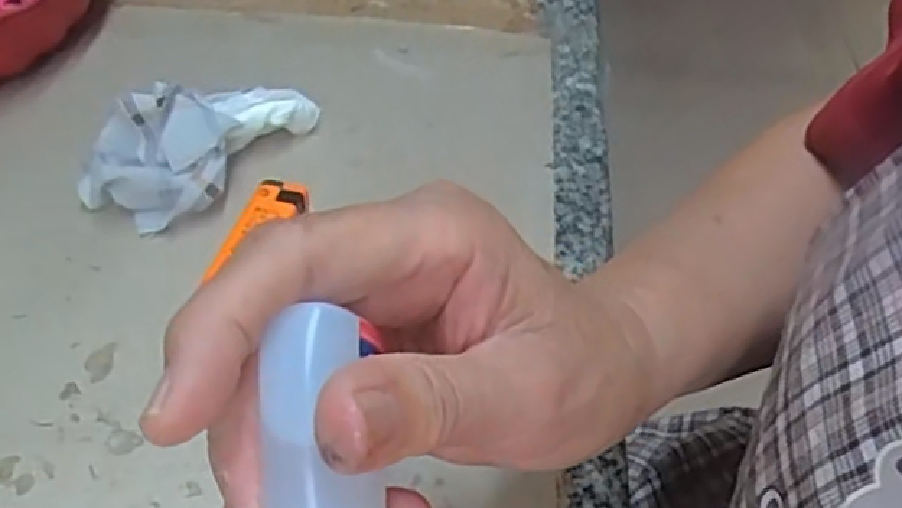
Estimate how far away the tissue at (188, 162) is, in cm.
38.8
